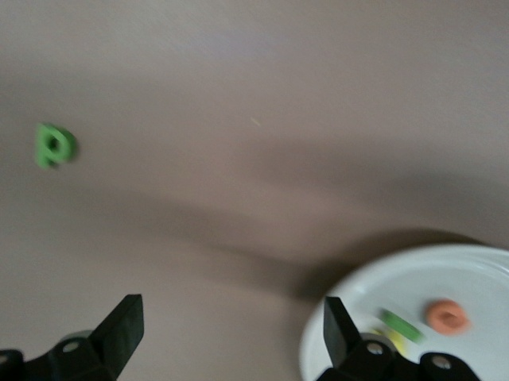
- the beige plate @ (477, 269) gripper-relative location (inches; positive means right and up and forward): (6, 0, 2)
